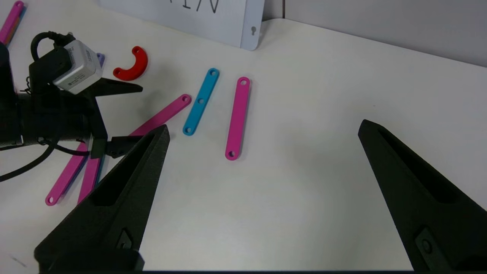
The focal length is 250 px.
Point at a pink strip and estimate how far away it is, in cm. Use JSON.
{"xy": [242, 90], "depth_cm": 38.6}
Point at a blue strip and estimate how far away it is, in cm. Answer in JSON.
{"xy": [195, 115], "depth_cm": 39.4}
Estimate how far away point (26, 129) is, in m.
0.271
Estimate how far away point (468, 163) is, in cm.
32.5
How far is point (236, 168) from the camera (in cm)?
37.0
